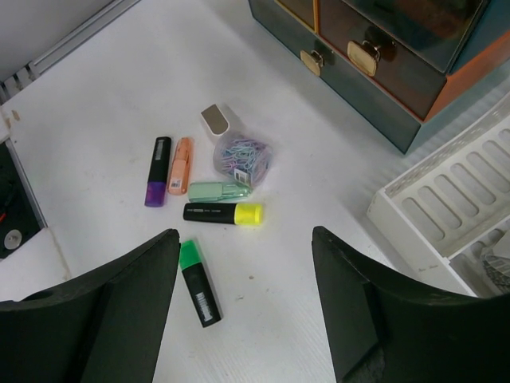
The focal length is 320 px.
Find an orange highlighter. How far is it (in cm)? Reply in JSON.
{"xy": [181, 165], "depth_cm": 43.6}
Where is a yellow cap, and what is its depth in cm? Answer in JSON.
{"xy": [249, 213], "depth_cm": 38.9}
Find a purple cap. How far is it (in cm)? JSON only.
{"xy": [156, 189], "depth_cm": 43.0}
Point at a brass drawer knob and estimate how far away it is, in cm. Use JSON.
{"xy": [314, 60], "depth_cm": 39.2}
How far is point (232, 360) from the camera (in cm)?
35.5
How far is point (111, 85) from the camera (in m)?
0.528
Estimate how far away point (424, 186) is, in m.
0.367
